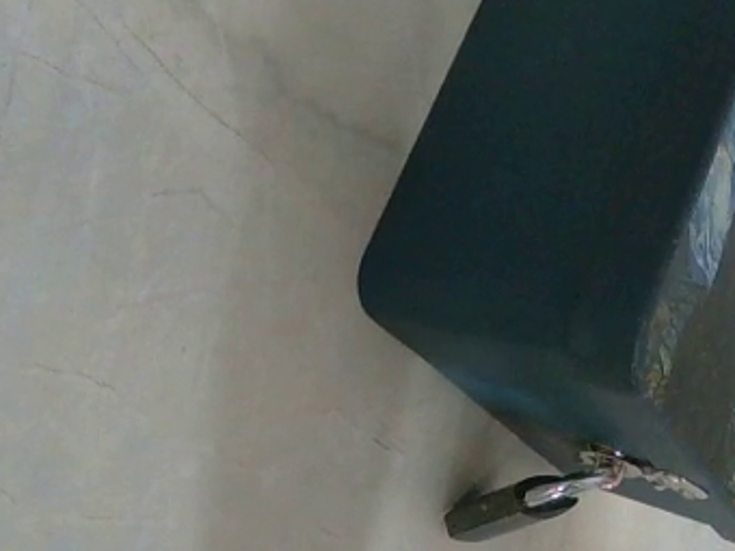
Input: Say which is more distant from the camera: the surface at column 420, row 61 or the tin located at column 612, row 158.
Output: The surface at column 420, row 61
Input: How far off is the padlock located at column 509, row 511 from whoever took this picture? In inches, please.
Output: ~9.3 in
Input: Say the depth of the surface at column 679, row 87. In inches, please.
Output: ~7.1 in
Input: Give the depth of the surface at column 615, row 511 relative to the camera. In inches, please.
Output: ~14.2 in
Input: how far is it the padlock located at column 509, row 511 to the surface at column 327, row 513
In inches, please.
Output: ~2.2 in
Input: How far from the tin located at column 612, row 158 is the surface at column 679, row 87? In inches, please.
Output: ~0.8 in
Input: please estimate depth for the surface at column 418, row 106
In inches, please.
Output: ~8.5 in
